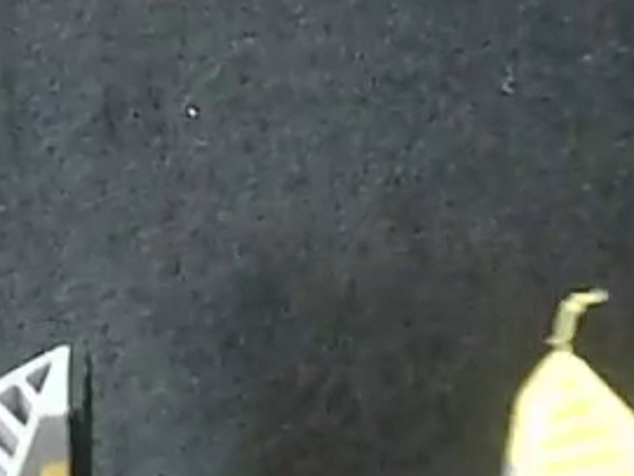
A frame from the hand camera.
### Camera-to-surface at column 137, row 317 range?
Approx. 6.1 in.

### Guess how far the surface at column 501, row 263 is from the lens.
Approx. 5.9 in.

### Tell me the distance from the viewpoint to the surface at column 599, row 453.
Approx. 4.5 in.

### Guess how far the surface at column 440, row 273 is from the lens.
Approx. 5.9 in.

### From this vantage point, how far off is the surface at column 393, row 76?
Approx. 6.1 in.

### Depth estimate for the surface at column 414, row 205, please.
Approx. 6.0 in.

### Where along the depth axis is the surface at column 557, row 298, counting from the camera?
Approx. 5.8 in.

